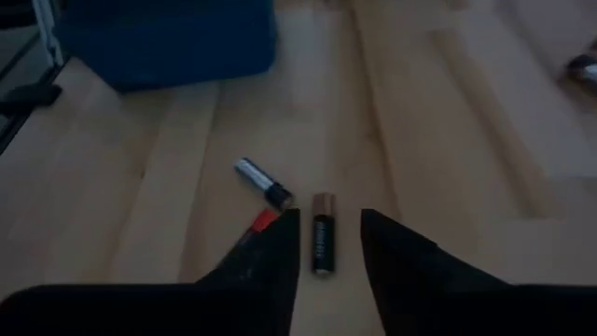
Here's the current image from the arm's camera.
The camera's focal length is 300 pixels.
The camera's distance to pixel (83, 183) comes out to 24.1 cm.
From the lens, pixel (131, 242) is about 20.4 cm away.
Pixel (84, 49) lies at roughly 26.6 cm from the camera.
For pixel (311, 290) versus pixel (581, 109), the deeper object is pixel (581, 109).
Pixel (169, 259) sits 19.3 cm from the camera.
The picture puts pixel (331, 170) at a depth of 21.5 cm.
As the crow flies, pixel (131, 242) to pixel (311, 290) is 12.7 cm.
